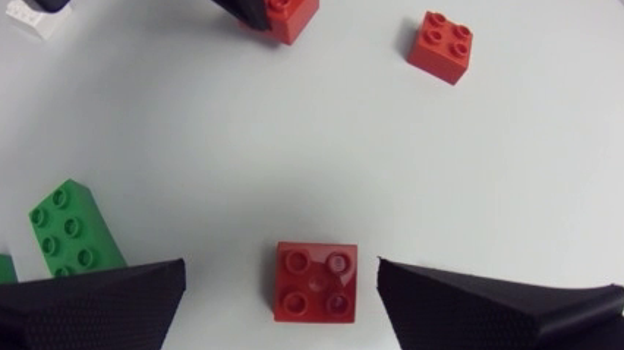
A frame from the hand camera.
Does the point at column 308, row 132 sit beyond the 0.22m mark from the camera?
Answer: no
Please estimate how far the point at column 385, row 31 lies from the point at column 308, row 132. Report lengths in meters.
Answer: 0.086m
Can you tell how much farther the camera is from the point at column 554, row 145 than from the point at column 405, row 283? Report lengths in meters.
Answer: 0.079m
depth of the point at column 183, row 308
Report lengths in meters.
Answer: 0.132m
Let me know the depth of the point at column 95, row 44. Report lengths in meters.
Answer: 0.169m
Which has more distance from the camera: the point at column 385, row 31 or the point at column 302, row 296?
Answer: the point at column 385, row 31
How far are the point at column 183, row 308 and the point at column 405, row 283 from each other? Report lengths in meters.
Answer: 0.096m
